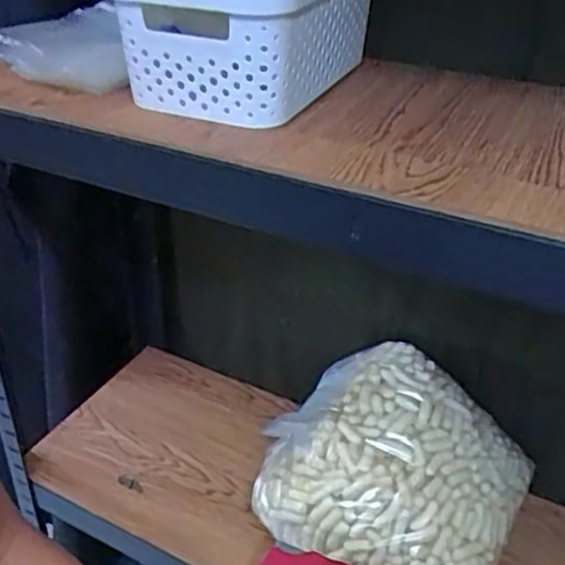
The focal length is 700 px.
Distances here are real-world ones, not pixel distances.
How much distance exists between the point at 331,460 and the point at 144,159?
0.36m

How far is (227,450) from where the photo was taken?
0.94 m

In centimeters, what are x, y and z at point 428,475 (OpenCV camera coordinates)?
(14.4, 19.0, 69.4)

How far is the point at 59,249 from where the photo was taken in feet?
3.53

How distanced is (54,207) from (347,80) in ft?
1.83

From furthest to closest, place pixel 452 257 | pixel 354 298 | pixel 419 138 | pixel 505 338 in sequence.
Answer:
1. pixel 354 298
2. pixel 505 338
3. pixel 419 138
4. pixel 452 257

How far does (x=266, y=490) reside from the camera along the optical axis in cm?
74.6

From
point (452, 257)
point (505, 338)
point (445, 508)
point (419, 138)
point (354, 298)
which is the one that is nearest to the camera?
point (452, 257)

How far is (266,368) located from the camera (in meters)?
1.02

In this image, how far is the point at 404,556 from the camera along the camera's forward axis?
2.214 ft

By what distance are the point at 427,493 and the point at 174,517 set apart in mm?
323

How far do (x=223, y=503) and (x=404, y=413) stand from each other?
283 mm

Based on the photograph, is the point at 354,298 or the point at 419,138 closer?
the point at 419,138

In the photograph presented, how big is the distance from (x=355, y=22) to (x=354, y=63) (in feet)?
0.19

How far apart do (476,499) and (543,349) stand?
172 millimetres

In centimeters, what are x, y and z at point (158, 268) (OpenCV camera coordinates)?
(-18.6, -2.1, 103.6)

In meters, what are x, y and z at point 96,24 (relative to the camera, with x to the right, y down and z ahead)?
(-0.194, -0.269, 0.716)

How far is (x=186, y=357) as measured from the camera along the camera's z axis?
1.09 m

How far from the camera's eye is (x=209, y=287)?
100.8 centimetres

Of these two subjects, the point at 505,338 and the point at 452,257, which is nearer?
the point at 452,257

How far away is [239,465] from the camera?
0.92 metres

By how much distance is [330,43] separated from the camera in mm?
621

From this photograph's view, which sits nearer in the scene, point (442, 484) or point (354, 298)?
point (442, 484)
